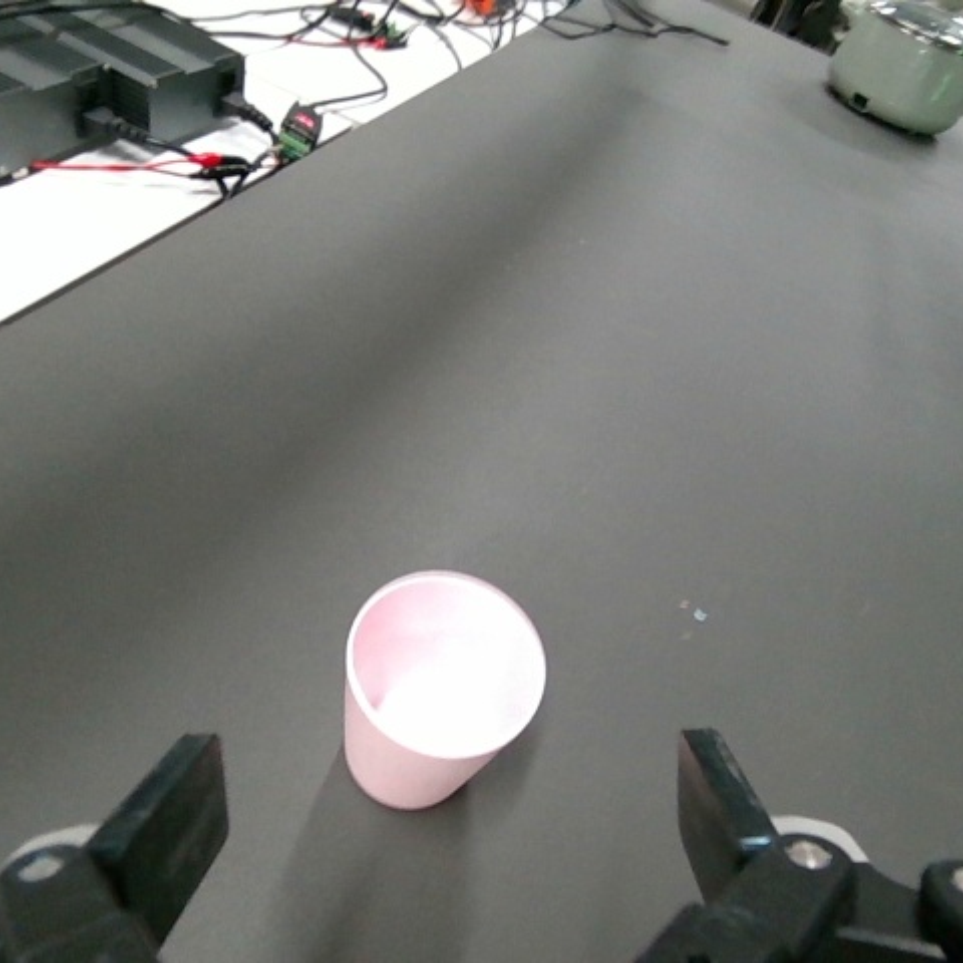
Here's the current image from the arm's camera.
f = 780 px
[INFO] claw tip to the pink cup near 446,663 distance: 18 centimeters
